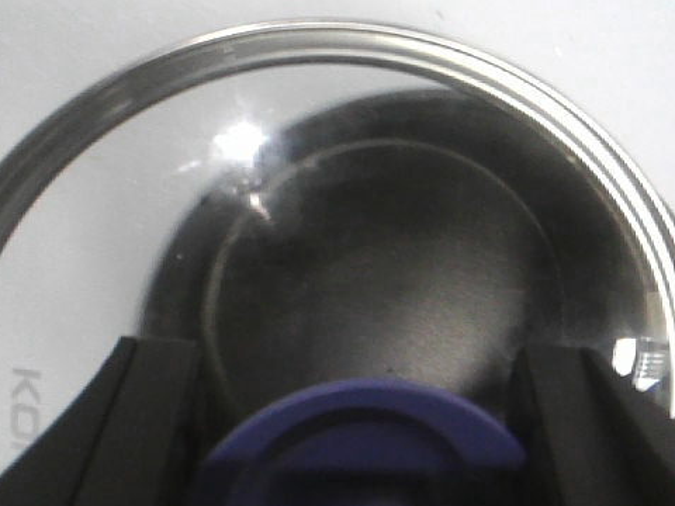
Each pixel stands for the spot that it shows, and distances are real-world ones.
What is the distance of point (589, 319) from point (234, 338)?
11.5cm

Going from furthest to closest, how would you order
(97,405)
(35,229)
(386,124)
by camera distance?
(35,229) → (386,124) → (97,405)

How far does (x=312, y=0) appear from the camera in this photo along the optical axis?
0.856ft

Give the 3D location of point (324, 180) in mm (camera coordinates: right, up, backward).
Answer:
(-4, 24, -230)

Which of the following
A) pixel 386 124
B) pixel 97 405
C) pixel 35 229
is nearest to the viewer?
pixel 97 405

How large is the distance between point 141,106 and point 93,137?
0.56 inches

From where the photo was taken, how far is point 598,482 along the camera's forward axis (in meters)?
0.085

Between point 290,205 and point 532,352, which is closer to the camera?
point 532,352

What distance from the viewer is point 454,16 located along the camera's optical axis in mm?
266

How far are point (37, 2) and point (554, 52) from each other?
197 mm

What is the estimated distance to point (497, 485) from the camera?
99mm

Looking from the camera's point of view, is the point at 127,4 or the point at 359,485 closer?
the point at 359,485

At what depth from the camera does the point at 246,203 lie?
0.761ft

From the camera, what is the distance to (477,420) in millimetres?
98

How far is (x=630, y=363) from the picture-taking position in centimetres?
20.3

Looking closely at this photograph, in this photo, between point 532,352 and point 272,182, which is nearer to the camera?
point 532,352

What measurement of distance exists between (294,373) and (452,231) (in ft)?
0.233

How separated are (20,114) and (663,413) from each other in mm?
246

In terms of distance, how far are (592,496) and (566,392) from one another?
0.061 ft

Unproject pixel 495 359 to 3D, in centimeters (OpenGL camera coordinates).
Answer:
(5.3, -3.6, -23.3)

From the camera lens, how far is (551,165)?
19.7cm

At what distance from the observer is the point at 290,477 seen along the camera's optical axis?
0.099 m

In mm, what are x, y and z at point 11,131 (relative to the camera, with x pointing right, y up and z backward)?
(-122, 46, -262)
